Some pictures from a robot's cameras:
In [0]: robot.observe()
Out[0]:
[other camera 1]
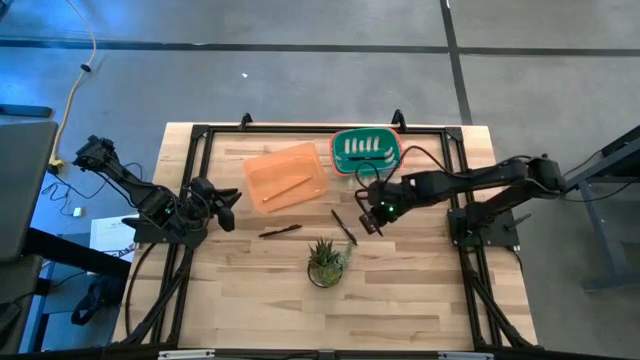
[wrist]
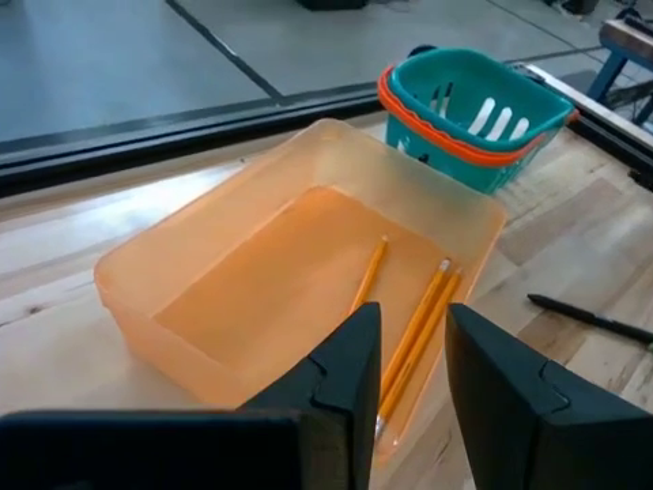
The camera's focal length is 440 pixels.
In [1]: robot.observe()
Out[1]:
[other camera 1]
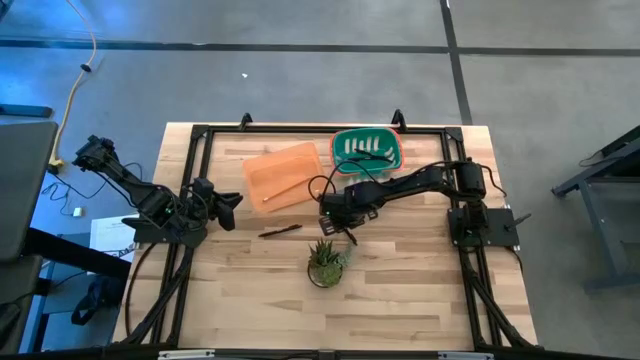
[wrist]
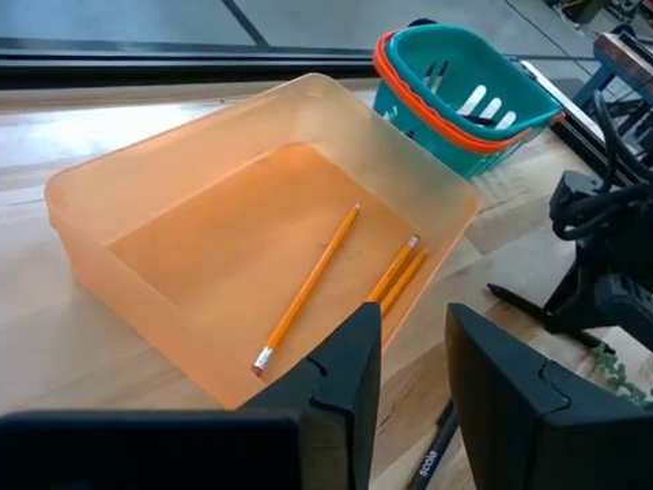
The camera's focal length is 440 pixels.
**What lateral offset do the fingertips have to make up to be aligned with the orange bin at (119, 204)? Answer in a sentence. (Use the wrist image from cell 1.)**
Compared with the fingertips, the orange bin at (119, 204) sits off to the side by 17.0 centimeters left.

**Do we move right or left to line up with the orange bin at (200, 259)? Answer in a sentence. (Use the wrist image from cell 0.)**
Measured against the claw, the orange bin at (200, 259) lies left.

